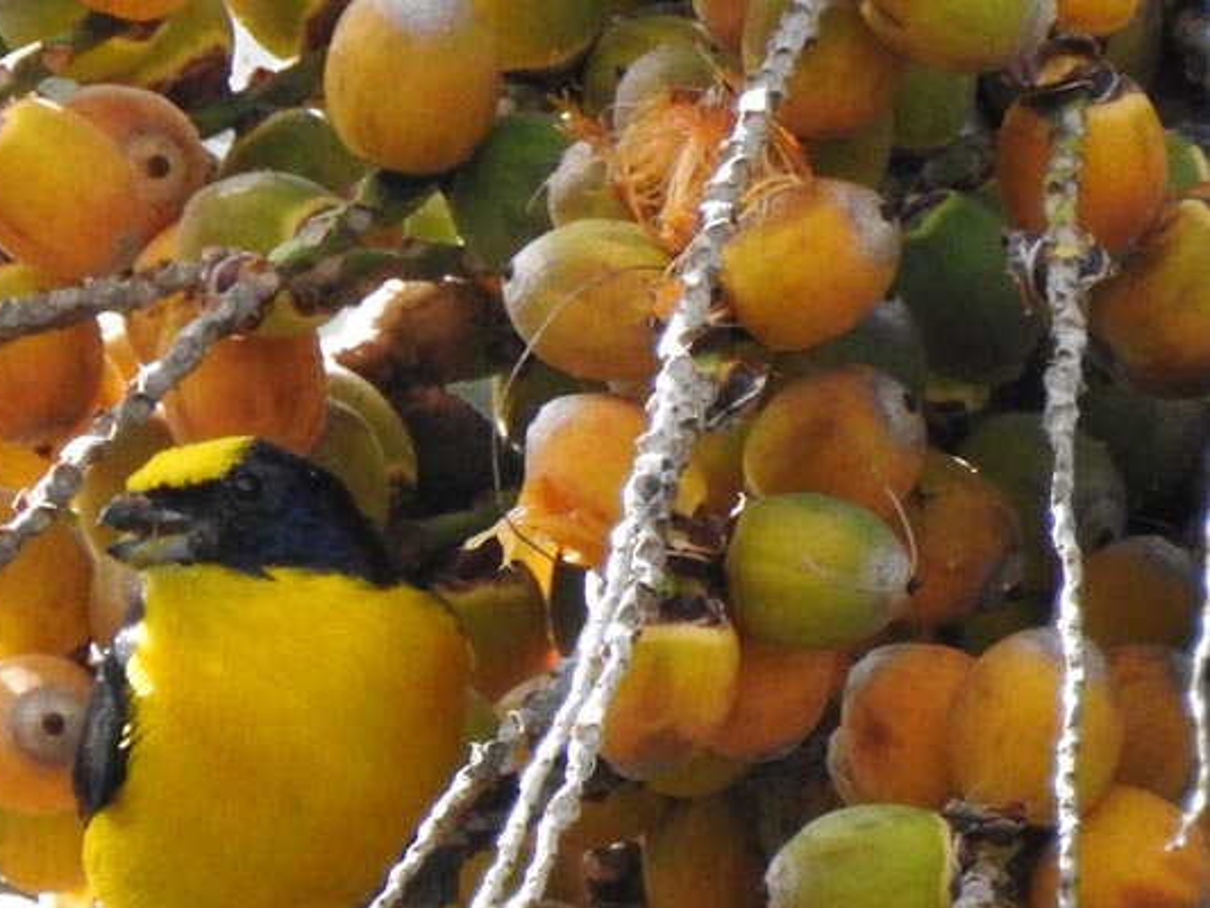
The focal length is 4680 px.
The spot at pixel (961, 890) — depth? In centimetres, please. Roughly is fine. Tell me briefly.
Roughly 43 cm.
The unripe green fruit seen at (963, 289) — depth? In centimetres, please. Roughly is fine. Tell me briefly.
Roughly 46 cm.
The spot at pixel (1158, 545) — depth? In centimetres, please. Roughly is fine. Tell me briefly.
Roughly 45 cm.
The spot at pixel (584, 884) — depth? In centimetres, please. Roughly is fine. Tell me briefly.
Roughly 49 cm.
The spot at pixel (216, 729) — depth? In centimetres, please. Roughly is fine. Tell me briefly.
Roughly 65 cm.
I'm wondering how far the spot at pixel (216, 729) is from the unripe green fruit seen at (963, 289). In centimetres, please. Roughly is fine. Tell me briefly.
Looks like 21 cm.
